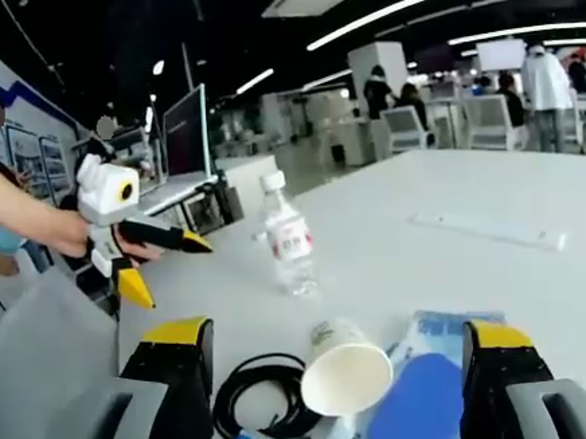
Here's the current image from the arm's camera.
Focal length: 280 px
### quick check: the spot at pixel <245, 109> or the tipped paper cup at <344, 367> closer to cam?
tipped paper cup at <344, 367>

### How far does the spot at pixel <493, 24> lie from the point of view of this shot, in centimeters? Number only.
317.0

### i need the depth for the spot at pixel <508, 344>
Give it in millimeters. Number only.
74

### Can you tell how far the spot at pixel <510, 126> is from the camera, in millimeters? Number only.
1895

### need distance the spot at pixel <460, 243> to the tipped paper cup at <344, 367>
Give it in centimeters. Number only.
31.5

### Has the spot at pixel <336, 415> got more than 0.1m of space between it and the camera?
Yes

